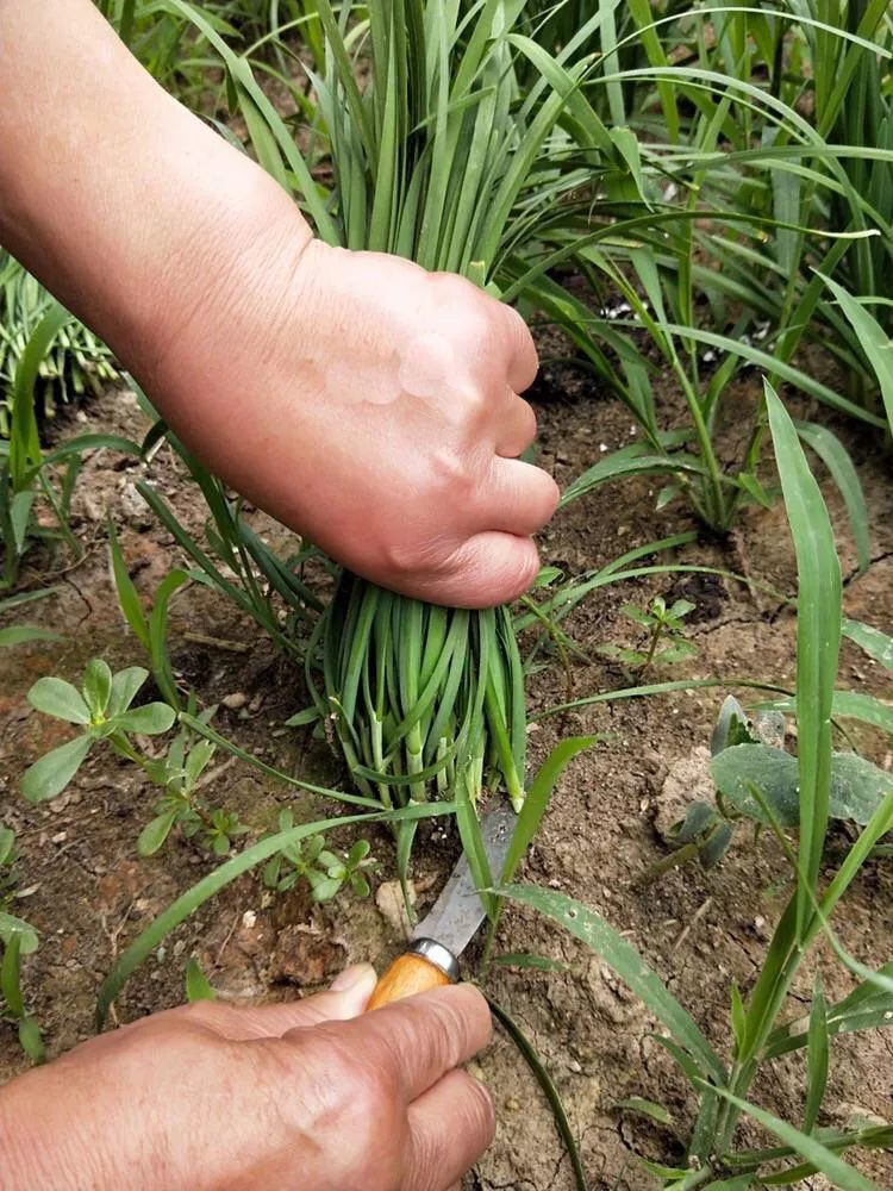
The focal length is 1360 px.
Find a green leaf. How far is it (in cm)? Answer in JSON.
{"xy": [811, 644], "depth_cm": 33.3}
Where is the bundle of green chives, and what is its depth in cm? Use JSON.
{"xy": [420, 696], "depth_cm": 43.5}
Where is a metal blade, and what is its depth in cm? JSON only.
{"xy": [462, 887], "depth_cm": 42.1}
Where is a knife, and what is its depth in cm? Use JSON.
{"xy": [445, 921], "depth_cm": 41.5}
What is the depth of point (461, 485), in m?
0.413
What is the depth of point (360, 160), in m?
0.455
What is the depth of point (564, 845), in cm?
44.7
